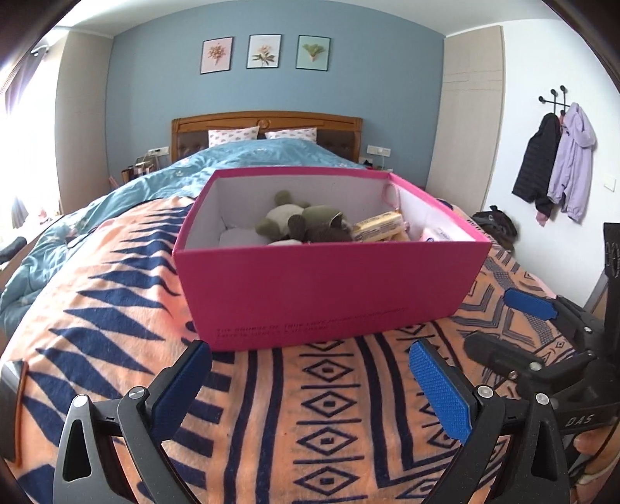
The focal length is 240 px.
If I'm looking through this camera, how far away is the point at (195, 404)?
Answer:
15.0cm
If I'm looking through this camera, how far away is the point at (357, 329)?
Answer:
21.9cm
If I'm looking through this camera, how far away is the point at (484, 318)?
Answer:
25.3cm
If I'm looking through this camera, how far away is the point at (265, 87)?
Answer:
161.0cm
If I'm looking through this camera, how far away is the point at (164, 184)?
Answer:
104.6cm
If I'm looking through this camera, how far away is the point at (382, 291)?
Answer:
19.2cm
